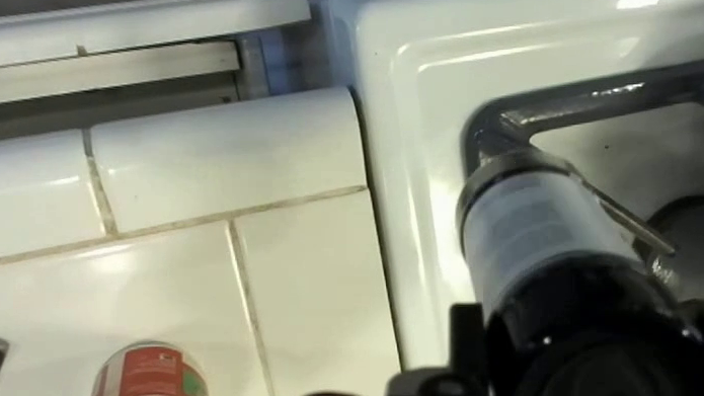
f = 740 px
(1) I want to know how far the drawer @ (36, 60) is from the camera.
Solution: 0.341m
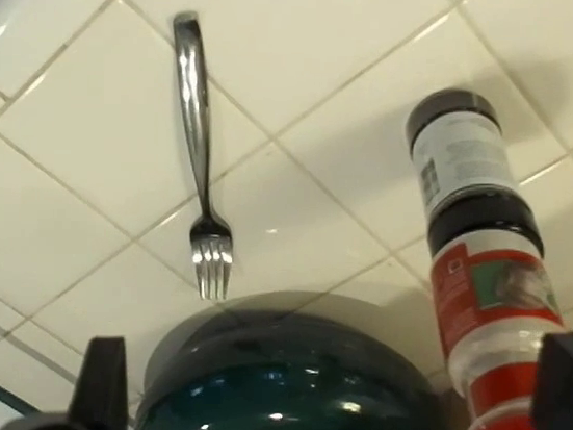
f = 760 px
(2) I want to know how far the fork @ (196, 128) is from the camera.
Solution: 0.404m
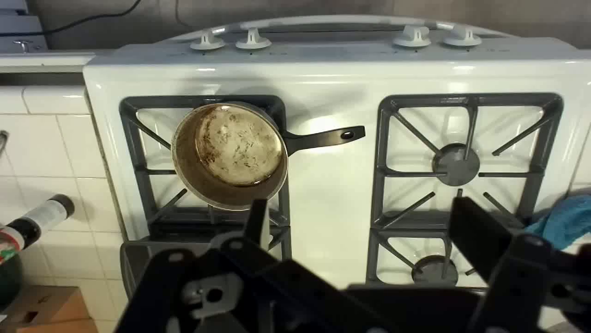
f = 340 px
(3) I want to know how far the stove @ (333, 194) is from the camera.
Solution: 0.591m
